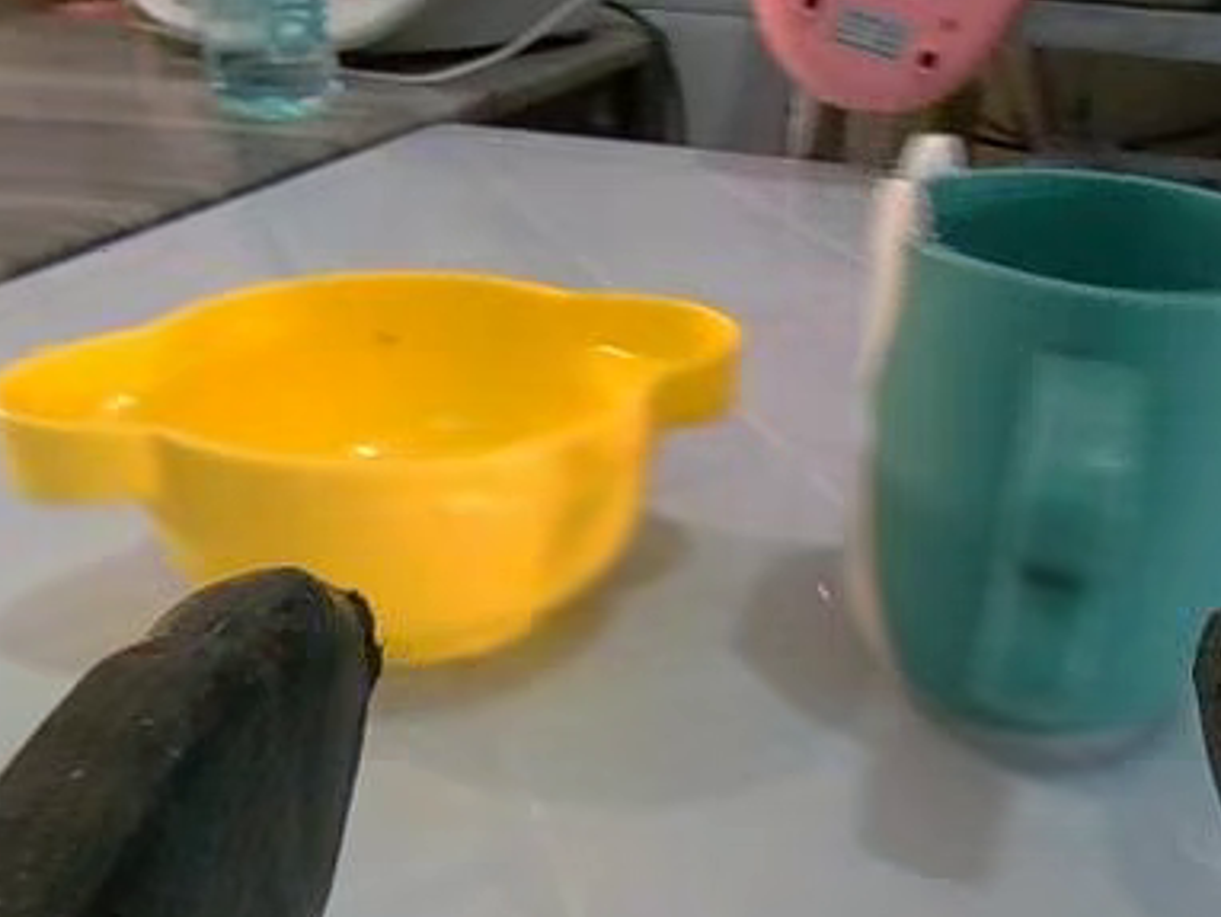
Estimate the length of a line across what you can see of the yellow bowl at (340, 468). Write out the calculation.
Actual span ≈ 11.4 cm
Endpoints: (7, 468), (640, 468)
Span in pixels = 640 - 7 = 633 px
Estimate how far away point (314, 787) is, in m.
0.089
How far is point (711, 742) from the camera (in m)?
0.250
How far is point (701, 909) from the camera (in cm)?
21.1
